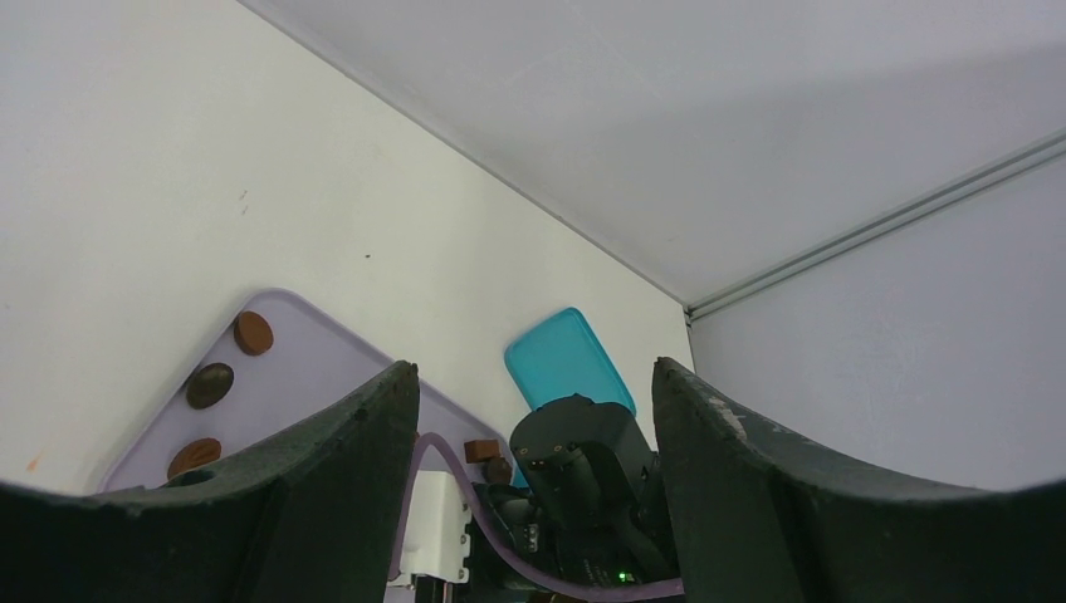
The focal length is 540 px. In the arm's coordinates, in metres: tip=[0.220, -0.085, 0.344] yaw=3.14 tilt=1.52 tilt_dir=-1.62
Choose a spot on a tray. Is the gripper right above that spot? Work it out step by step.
Tray: pixel (302, 364)
Going straight down, the gripper lands at: (173, 553)
Error right in the picture ≈ 0.046 m
Error up in the picture ≈ 0.154 m
Picture right, in the arm's axes = (cos(yaw), sin(yaw)) = (cos(3.14), sin(3.14)) = (-1.000, 0.002)
Picture up, in the arm's axes = (-sin(yaw), cos(yaw)) = (-0.002, -1.000)
Move = error right × picture right + error up × picture up = 0.046 × (-1.000, 0.002) + 0.154 × (-0.002, -1.000) = (-0.046, -0.154) m
Goal = tip + move = (0.220, -0.085) + (-0.046, -0.154) = (0.174, -0.239) m
Distance to move = √((-0.046)² + (-0.154)²) = 0.161 m
Lined up (within 0.02 m)? 0.161 ≥ 0.02, so no
